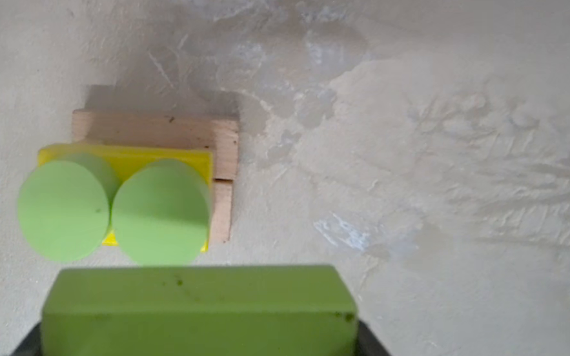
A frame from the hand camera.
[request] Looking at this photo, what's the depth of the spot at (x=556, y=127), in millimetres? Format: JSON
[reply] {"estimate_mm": 215}
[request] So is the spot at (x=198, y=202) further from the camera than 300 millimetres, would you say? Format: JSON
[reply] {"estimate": false}
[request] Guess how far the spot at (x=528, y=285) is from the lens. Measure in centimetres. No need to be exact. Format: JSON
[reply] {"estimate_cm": 23}
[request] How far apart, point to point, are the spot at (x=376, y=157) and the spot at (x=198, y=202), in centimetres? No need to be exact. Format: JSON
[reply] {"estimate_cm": 11}
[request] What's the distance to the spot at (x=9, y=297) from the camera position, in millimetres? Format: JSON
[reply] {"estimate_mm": 208}
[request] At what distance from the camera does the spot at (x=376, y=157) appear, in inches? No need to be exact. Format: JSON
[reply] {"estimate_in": 8}
